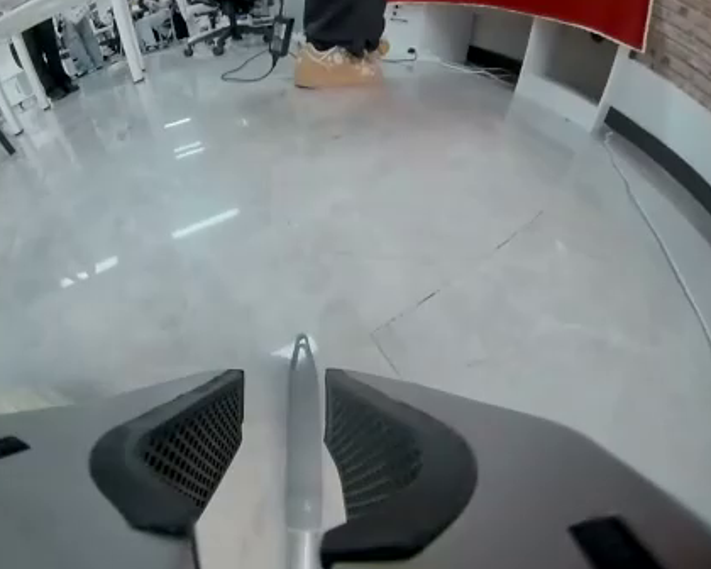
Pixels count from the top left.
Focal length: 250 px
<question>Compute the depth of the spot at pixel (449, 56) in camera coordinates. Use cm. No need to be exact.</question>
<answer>106 cm</answer>
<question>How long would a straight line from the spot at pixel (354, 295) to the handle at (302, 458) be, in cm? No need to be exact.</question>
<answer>12 cm</answer>
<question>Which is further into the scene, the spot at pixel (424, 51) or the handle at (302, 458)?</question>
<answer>The spot at pixel (424, 51)</answer>
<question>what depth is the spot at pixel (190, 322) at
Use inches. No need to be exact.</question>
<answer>7 in</answer>
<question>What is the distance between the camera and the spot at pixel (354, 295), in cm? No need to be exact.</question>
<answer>22 cm</answer>
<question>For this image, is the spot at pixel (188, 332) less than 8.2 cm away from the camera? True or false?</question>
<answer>False</answer>
